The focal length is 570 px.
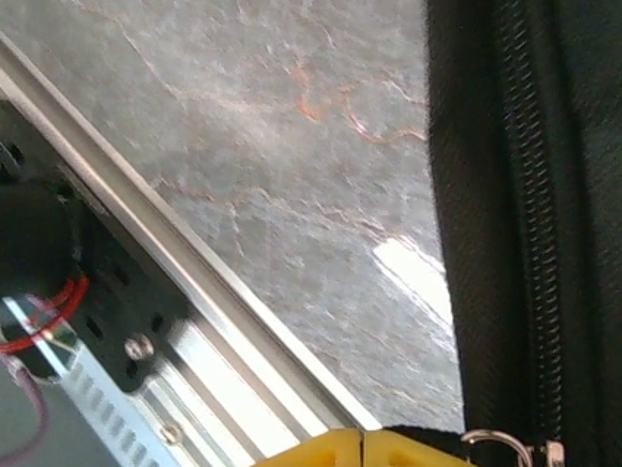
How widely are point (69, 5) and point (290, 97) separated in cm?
16.4

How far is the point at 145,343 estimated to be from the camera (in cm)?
30.9

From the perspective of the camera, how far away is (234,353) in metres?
0.287

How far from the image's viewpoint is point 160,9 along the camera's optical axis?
0.296 metres

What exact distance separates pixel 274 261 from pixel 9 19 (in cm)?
24.2

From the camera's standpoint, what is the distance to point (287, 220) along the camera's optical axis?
0.861 feet

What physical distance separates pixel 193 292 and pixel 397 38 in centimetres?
16.1

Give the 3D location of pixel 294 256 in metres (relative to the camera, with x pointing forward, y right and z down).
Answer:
(0.262, -0.007, 0.011)

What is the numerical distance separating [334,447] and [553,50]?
142mm

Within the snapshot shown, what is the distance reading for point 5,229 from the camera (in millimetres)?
295

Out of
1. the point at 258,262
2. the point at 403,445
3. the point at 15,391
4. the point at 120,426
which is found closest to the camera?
the point at 403,445

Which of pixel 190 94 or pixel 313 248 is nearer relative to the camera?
pixel 313 248

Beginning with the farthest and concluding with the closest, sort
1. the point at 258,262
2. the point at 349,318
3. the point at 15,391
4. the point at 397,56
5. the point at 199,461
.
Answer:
1. the point at 15,391
2. the point at 199,461
3. the point at 258,262
4. the point at 349,318
5. the point at 397,56

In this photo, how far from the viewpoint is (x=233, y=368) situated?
0.946 feet

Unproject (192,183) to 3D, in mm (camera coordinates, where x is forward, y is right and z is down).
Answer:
(294, -59, -25)

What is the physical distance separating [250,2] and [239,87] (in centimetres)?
3.8

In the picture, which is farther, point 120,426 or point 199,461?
point 120,426

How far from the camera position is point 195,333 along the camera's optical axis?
0.990 ft

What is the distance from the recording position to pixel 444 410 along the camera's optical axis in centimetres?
22.7

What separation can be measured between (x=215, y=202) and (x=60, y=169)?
112 mm

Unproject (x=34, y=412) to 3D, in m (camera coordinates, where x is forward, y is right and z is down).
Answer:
(0.392, -0.182, 0.118)

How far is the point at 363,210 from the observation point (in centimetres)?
24.0

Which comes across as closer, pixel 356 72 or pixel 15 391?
pixel 356 72
